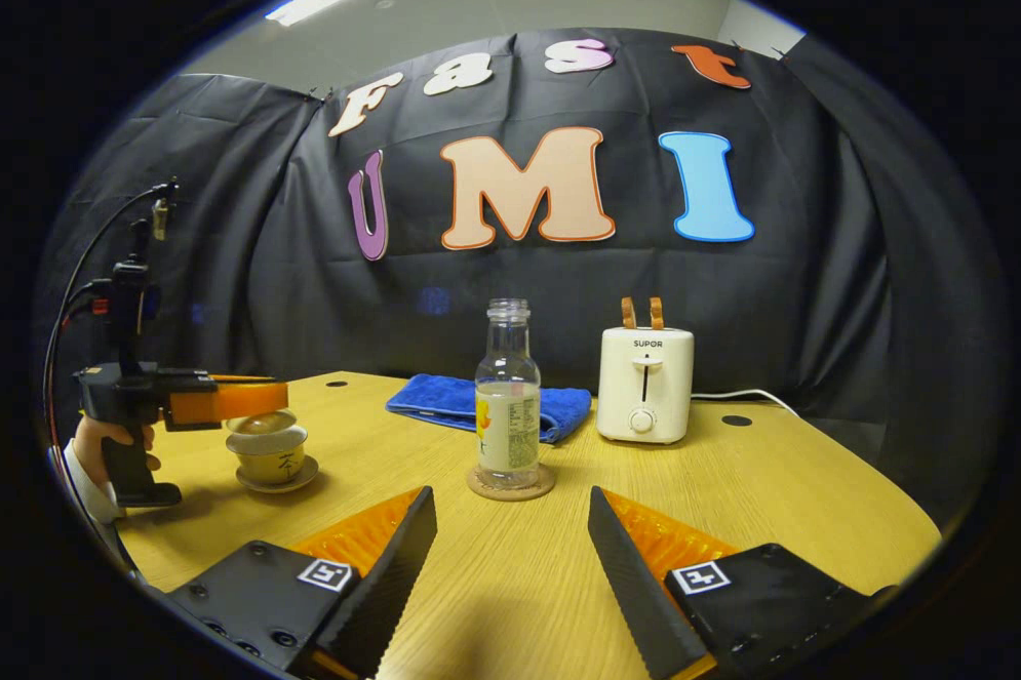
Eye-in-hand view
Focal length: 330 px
Q1. Which sits in front relative to the camera, the white toaster or the bottle?
A1. bottle

Q2. 4 inches: is the bottle wider than that? Yes or no?
A2. No

